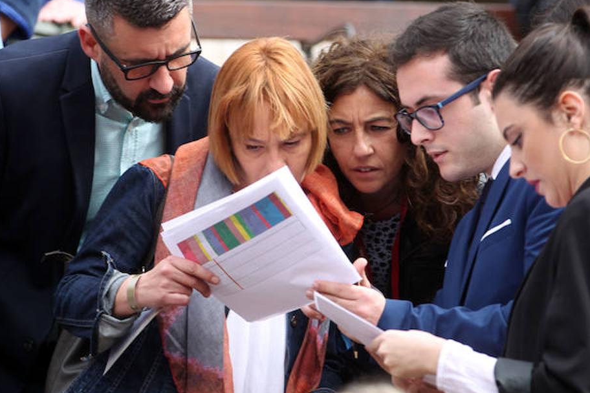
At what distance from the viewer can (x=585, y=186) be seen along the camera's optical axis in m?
4.22

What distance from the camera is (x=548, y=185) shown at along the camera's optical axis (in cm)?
431

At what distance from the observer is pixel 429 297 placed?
20.0ft

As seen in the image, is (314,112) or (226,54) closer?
(314,112)

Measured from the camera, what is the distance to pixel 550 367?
4.02 m

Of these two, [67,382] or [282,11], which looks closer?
[67,382]

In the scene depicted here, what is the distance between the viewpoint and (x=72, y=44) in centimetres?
630

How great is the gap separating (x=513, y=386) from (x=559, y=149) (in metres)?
0.43

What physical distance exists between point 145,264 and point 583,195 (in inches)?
70.1

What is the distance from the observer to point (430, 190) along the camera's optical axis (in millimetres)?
6008

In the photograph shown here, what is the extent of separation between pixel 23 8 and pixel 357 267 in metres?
2.93

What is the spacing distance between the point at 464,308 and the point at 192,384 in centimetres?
76

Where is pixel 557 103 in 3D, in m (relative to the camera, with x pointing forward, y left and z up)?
(4.22, -0.45, 0.16)

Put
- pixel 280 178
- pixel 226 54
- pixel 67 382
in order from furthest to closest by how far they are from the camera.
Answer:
pixel 226 54 → pixel 67 382 → pixel 280 178

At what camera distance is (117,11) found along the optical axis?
5.93 metres

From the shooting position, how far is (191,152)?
5.70 meters

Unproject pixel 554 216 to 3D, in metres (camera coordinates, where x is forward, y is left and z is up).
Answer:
(4.83, -0.51, -0.04)

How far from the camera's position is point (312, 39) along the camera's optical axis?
38.4ft

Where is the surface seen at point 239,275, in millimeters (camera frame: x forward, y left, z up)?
(5103, 115, -164)

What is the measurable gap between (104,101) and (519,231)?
1.55 meters

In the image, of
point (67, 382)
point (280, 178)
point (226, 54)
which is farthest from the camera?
point (226, 54)

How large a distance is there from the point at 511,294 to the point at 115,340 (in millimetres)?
909

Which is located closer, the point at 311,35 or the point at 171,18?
the point at 171,18
